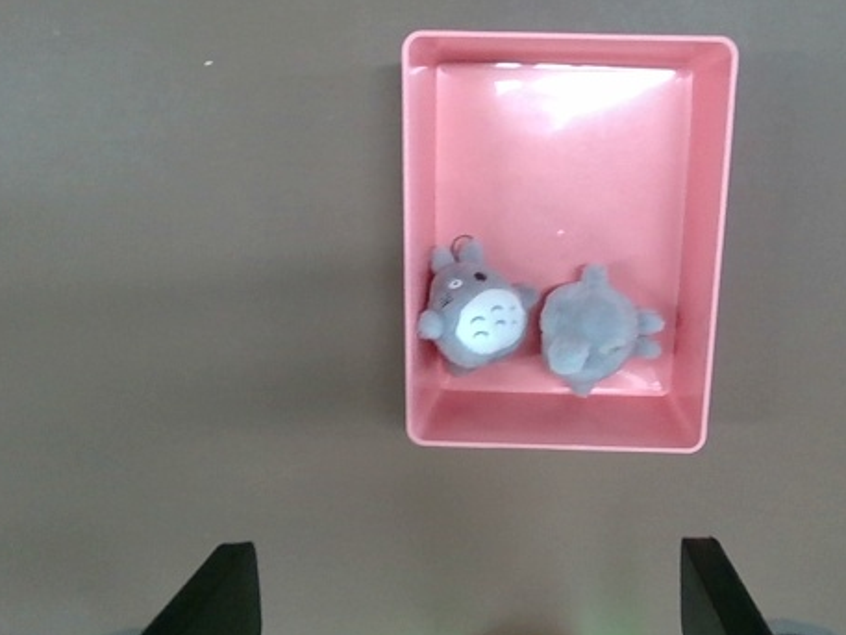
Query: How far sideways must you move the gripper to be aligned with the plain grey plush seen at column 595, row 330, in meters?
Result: 0.079 meters right or so.
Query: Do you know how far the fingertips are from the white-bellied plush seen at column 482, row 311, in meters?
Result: 0.428 meters, roughly.
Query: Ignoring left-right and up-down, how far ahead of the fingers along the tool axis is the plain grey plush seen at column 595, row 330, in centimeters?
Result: Something like 42.6 centimeters.
